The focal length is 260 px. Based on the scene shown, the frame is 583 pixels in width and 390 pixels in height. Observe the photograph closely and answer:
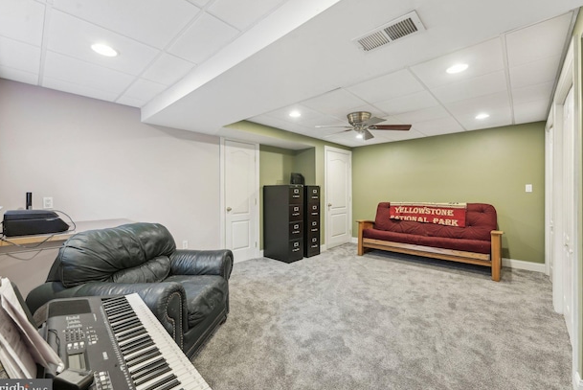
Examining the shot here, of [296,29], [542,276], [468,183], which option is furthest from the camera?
[468,183]

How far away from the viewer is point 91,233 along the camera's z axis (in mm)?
1982

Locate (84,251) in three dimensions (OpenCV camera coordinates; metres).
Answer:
(-1.49, 0.41, 1.84)

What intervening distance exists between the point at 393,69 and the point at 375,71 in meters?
0.14

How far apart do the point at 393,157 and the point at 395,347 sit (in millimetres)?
4097

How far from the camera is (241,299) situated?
113 inches

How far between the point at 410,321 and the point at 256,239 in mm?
2994

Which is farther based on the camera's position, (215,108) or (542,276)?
(542,276)

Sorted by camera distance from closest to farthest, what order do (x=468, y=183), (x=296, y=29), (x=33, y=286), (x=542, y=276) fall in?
(x=296, y=29), (x=33, y=286), (x=542, y=276), (x=468, y=183)

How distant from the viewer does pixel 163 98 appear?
2829 mm

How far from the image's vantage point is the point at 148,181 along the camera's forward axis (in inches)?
135

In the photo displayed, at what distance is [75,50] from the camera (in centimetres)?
200

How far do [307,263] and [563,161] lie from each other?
3.36 m

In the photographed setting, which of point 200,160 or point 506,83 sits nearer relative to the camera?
point 506,83

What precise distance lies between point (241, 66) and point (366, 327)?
2437 millimetres

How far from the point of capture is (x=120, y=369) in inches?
26.6

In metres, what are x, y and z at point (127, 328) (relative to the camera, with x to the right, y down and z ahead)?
(-0.59, 0.48, 0.91)

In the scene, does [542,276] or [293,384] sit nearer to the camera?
[293,384]

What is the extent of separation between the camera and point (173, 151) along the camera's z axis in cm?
366

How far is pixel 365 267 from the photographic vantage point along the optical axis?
13.4 ft

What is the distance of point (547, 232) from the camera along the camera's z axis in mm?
3630

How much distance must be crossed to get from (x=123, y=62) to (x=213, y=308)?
2.18 metres

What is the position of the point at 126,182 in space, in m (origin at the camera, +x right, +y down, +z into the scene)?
(-2.08, -0.16, 3.23)
